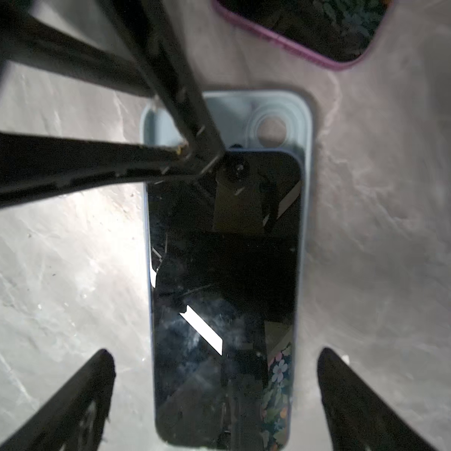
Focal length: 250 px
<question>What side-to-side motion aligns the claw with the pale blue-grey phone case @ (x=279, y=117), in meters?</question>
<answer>0.034 right</answer>
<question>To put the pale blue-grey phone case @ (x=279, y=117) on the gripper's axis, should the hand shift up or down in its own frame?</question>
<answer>up</answer>
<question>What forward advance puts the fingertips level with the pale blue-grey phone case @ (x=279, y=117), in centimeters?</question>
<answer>6.2</answer>
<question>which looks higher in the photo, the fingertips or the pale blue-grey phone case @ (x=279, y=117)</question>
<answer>the pale blue-grey phone case @ (x=279, y=117)</answer>
